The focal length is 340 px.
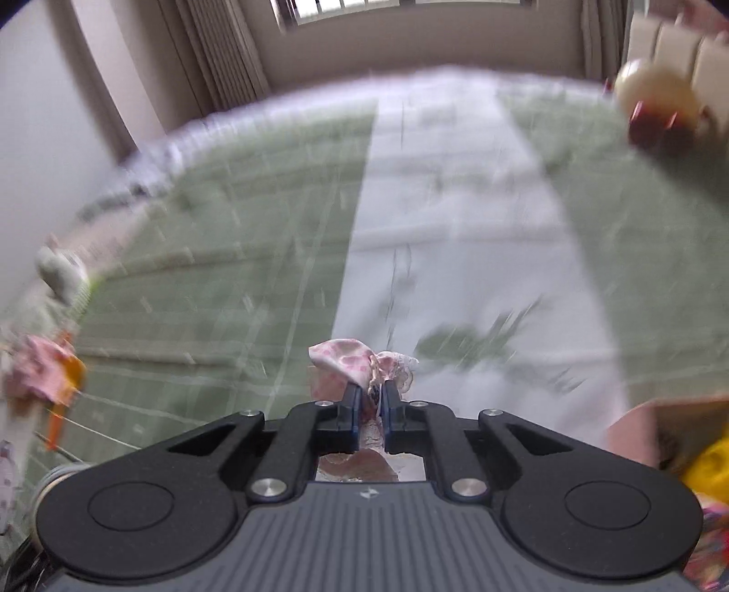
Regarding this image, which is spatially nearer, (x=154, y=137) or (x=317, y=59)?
(x=154, y=137)

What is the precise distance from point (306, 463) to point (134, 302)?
55.6 cm

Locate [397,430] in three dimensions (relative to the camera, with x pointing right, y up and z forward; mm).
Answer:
(7, -34, 88)

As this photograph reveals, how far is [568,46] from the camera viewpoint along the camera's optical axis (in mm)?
1182

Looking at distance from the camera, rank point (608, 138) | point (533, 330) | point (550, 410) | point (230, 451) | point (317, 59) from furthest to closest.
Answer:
point (317, 59), point (608, 138), point (533, 330), point (550, 410), point (230, 451)

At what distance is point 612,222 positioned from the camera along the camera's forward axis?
0.384 metres

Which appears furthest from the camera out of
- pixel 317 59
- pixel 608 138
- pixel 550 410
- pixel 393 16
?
pixel 317 59

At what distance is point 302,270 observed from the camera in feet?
1.419

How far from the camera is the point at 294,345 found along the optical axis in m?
0.361

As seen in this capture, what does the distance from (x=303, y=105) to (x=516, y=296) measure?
0.912m

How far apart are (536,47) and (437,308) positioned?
1846 millimetres

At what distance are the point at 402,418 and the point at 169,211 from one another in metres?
0.758

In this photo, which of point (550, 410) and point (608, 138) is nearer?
point (550, 410)

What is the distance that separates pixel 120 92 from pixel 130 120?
0.531 ft

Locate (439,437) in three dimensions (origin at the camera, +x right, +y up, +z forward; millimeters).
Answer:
(16, -31, 74)

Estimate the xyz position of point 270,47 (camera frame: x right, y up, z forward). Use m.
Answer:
(-0.570, 1.477, 1.450)

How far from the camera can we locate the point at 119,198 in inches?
32.23

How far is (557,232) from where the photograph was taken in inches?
15.33

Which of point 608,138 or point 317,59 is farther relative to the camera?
point 317,59

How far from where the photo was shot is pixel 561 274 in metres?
0.350

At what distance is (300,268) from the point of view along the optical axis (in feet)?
1.426

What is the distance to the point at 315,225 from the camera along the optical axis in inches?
19.21

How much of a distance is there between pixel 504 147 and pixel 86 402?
811 mm
